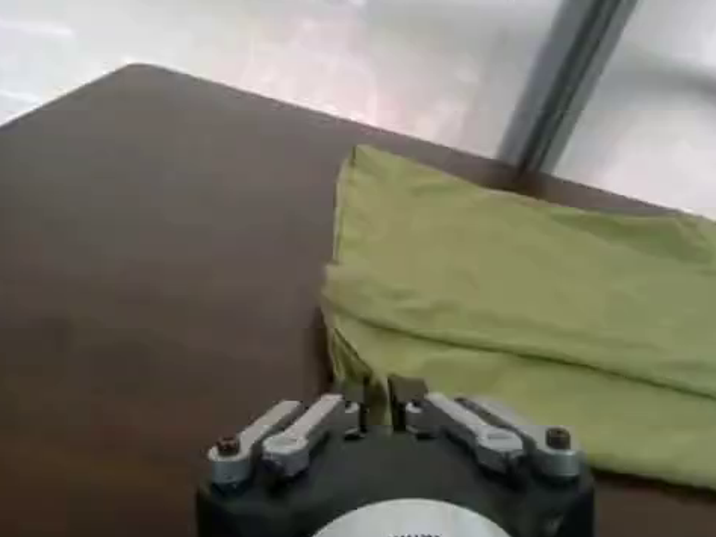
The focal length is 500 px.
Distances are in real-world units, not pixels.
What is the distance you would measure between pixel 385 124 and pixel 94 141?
463 mm

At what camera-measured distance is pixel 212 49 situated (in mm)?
705

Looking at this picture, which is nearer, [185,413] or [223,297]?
[185,413]

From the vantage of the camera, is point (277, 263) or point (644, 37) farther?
point (644, 37)

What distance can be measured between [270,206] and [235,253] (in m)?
0.07

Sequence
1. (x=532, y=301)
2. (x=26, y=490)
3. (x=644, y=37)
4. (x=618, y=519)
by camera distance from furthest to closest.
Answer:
(x=644, y=37) > (x=532, y=301) > (x=618, y=519) > (x=26, y=490)

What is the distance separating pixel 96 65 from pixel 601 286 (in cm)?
72.2

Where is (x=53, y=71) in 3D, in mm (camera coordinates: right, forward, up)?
(-443, 717, 286)

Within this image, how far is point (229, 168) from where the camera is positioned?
0.41 m

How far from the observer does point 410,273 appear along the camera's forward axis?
0.34m

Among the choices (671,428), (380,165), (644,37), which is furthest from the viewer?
(644,37)

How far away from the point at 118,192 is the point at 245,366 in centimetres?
18.0

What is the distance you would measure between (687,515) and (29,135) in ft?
1.58

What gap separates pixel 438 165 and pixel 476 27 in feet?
0.95

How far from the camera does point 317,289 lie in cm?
30.6

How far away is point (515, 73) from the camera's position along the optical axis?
725 millimetres

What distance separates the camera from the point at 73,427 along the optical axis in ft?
0.64

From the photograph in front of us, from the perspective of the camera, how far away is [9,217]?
293 mm

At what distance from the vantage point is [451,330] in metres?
0.29

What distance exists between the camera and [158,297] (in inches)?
10.54

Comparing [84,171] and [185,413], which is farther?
[84,171]

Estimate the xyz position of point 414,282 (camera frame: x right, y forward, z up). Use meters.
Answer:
(0.037, 0.333, -0.009)

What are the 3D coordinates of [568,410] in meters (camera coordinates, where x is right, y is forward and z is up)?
(0.113, 0.268, -0.076)
